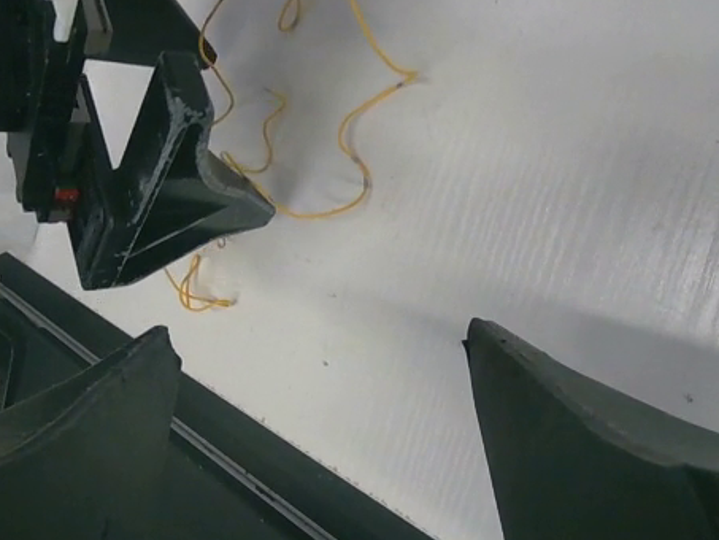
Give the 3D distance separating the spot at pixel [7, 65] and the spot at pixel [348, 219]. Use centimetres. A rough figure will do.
around 13 centimetres

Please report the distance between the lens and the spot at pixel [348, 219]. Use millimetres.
around 255 millimetres

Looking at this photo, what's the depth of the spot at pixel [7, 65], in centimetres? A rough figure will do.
around 17 centimetres

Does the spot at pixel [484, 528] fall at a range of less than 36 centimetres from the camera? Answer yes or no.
yes

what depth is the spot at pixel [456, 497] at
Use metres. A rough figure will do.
around 0.22 metres

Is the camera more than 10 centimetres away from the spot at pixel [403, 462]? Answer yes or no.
yes

